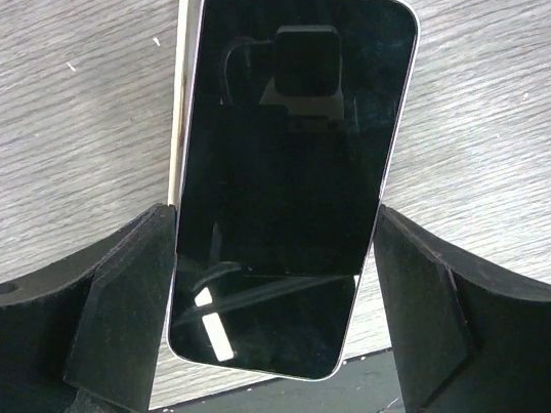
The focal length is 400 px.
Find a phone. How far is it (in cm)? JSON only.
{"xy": [296, 58], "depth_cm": 13.1}
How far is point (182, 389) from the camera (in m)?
0.210
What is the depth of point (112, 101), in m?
0.156
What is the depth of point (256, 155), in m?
0.141
